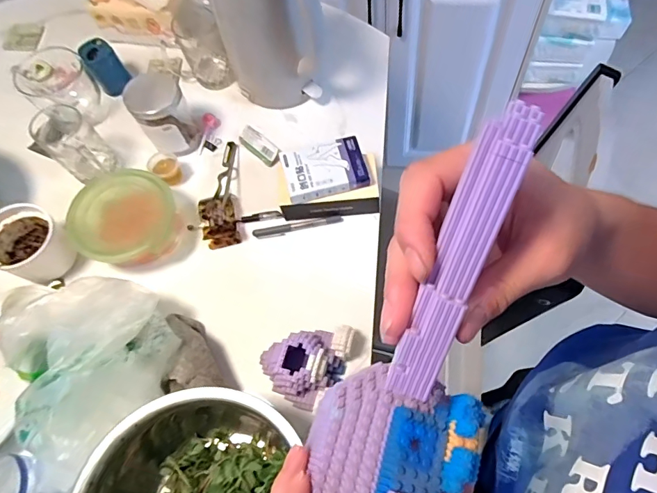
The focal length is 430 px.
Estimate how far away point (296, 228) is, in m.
0.669
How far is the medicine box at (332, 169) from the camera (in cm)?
63.9
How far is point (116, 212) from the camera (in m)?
0.606
